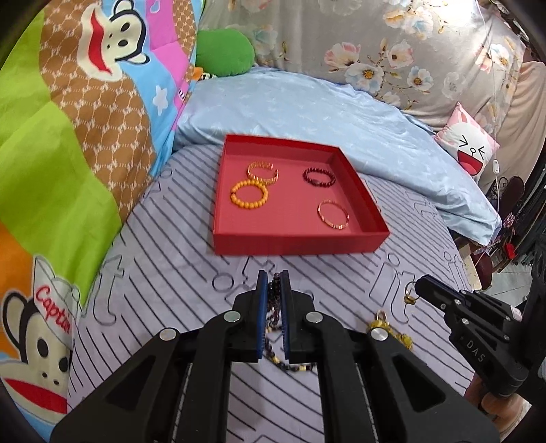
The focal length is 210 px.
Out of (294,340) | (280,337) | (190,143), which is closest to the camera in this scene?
(294,340)

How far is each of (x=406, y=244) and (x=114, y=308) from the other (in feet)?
1.514

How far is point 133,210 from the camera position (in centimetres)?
27.8

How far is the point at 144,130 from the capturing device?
27.7cm

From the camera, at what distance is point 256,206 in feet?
1.051

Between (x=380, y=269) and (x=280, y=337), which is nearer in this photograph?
(x=280, y=337)

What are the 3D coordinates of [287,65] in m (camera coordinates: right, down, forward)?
(0.077, -0.831, 0.894)

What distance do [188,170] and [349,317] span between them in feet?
1.154

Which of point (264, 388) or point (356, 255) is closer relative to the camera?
point (264, 388)

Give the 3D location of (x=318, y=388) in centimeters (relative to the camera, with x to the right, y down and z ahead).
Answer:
(4.9, 18.0, 16.9)

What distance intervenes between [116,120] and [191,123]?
202 millimetres

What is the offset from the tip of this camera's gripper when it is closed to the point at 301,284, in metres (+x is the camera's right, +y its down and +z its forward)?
(0.036, 0.043, 0.121)

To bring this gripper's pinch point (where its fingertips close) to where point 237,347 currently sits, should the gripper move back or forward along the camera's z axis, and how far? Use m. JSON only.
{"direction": "back", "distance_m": 0.066}

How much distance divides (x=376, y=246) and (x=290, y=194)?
16.7 cm

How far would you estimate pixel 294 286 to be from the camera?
248 millimetres

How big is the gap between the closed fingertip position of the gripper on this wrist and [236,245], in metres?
0.118

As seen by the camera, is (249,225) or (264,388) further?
(249,225)

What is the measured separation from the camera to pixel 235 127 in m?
0.417

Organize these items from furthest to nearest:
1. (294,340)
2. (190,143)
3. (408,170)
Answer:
(408,170), (190,143), (294,340)

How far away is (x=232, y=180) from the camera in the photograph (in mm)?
355

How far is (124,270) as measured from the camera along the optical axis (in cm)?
21.2

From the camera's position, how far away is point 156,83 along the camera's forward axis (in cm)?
28.9

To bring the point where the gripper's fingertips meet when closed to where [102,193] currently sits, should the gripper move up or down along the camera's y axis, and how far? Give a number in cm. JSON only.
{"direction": "up", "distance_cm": 7.4}

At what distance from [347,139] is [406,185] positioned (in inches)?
7.82

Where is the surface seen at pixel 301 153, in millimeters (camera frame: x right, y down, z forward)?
(60, -143, 421)

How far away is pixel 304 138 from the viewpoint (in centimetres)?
43.9

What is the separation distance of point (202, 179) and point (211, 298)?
0.688 ft
